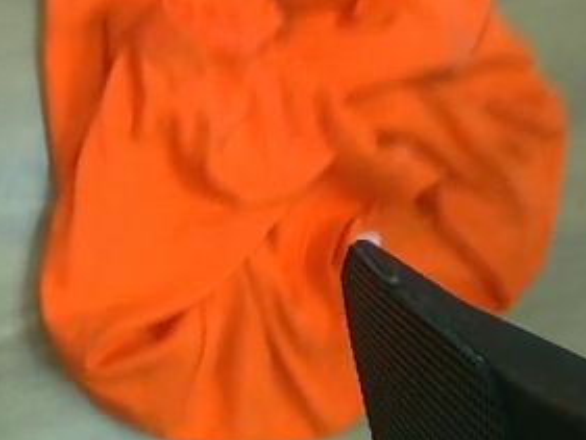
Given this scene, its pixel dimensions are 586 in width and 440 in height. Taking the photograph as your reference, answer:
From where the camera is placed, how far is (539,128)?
1.528 ft

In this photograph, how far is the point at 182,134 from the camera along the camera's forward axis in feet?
1.092

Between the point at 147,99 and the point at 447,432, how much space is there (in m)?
0.245

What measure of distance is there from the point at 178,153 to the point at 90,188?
0.136ft

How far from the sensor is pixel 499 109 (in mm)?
452

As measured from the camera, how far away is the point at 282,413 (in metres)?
0.365

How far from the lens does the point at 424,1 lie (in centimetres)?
40.9

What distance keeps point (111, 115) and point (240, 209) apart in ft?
0.227

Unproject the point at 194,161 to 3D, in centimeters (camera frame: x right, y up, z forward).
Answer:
(-4.1, 2.4, 33.8)

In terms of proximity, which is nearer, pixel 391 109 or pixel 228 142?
pixel 228 142

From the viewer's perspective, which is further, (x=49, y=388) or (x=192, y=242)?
(x=192, y=242)

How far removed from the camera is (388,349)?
0.126 metres

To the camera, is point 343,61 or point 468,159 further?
point 468,159

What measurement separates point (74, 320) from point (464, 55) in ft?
0.777

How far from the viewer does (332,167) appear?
0.382 metres

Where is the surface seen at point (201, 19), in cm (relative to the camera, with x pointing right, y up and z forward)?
(-3.8, 8.2, 33.0)

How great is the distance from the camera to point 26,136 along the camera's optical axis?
1.049 ft

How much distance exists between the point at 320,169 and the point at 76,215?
0.368ft

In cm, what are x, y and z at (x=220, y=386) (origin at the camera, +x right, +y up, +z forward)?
(-3.2, -7.0, 34.9)

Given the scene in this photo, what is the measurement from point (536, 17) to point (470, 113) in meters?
0.113

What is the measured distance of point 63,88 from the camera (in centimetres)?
32.5

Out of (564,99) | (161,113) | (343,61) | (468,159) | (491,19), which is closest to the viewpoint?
(161,113)

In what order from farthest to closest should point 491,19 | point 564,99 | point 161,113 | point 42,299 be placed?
point 564,99
point 491,19
point 161,113
point 42,299
